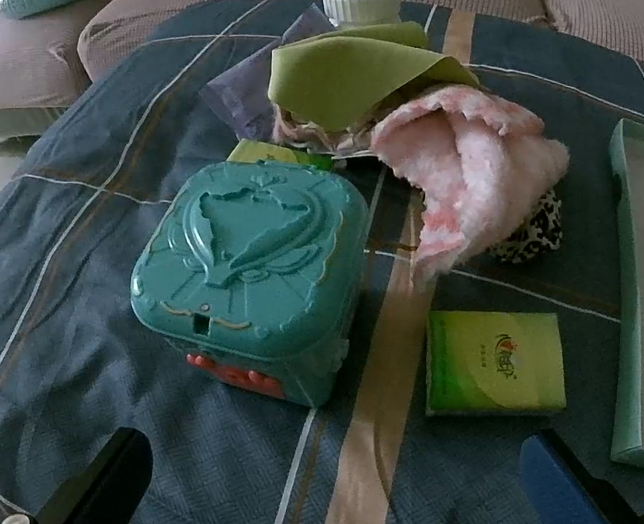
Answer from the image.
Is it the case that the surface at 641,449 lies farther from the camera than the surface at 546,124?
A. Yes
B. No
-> B. No
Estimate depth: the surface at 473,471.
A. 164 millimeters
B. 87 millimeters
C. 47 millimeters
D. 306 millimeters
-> A. 164 millimeters
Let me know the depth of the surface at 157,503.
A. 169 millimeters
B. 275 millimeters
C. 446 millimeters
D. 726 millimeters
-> A. 169 millimeters
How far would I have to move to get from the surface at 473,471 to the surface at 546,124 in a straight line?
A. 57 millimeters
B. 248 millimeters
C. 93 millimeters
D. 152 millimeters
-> B. 248 millimeters
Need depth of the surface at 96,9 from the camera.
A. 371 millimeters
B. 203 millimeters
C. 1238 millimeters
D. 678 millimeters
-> D. 678 millimeters
